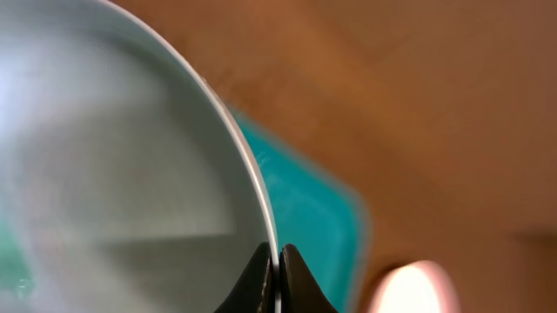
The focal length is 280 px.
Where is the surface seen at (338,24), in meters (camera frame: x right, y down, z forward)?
(0.087, -0.180, 0.387)

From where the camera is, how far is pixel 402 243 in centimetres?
39.6

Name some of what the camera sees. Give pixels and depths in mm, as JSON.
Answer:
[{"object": "round light blue plastic plate", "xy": [113, 174], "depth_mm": 117}]

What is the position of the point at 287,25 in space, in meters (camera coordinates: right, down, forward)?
(0.014, -0.153, 0.333)

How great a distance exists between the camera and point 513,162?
1.724ft

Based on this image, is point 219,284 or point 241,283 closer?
point 241,283

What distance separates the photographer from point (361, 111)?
38.6 centimetres

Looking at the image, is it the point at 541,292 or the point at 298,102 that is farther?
the point at 541,292

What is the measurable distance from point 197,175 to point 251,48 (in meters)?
0.224

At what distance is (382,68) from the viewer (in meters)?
0.427

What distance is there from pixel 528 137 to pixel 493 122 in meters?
0.068

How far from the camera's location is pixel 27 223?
0.122 metres

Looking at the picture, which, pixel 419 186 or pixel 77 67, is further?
pixel 419 186

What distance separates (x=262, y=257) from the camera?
3.13 inches

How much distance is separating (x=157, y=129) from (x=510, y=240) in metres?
0.772

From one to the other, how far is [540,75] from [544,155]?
0.666 ft

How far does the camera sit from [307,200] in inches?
12.17

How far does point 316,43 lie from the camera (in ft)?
1.169
